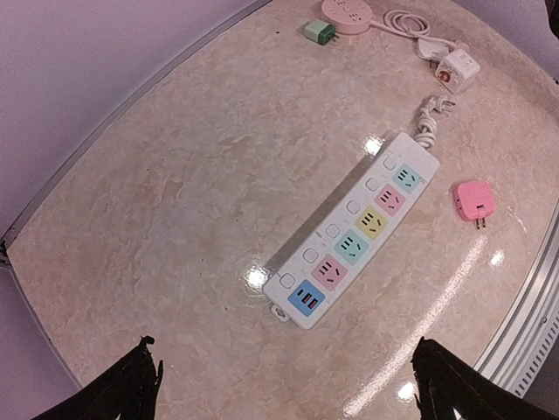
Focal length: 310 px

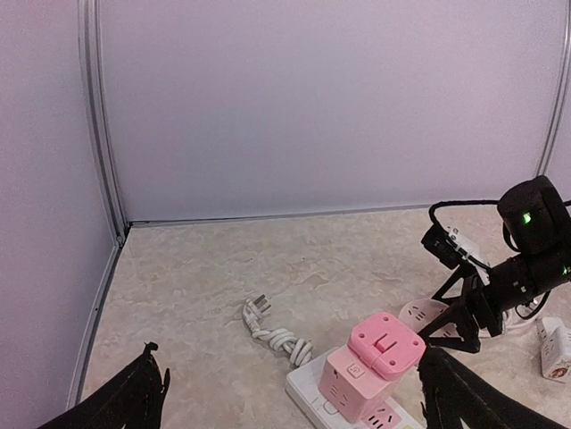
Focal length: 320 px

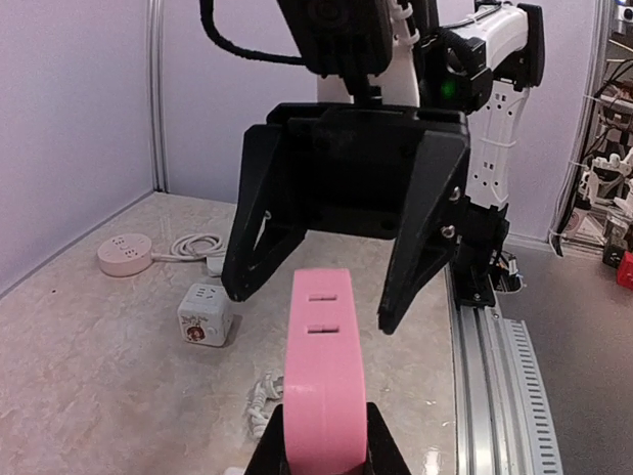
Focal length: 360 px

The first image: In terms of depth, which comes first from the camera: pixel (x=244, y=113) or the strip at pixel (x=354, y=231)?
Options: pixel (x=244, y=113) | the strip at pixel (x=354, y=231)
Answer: the strip at pixel (x=354, y=231)
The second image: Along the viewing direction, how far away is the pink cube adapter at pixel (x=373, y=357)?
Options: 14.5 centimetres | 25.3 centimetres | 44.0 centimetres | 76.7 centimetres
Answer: 25.3 centimetres
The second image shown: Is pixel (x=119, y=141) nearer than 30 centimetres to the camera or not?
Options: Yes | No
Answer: No
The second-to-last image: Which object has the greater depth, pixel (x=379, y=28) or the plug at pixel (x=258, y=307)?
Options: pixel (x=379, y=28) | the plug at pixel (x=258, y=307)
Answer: pixel (x=379, y=28)
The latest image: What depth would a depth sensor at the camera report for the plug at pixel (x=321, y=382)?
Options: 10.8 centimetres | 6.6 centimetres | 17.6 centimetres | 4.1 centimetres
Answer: 6.6 centimetres
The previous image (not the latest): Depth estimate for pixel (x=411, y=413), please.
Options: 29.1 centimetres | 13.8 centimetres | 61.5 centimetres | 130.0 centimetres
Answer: 29.1 centimetres
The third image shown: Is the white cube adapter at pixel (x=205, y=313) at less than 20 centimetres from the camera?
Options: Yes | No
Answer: No
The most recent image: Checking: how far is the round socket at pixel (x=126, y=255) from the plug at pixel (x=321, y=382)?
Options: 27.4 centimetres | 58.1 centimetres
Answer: 58.1 centimetres
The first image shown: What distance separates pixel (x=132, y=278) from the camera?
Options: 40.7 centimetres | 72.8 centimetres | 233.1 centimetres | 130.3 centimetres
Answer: 40.7 centimetres
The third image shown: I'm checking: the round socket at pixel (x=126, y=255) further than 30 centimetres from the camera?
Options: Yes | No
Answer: Yes
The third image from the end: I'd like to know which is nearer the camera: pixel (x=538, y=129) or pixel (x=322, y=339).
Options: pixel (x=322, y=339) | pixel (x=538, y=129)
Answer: pixel (x=322, y=339)
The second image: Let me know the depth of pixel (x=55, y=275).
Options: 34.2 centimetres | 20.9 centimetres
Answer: 34.2 centimetres
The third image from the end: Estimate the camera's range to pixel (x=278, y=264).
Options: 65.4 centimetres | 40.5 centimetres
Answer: 40.5 centimetres
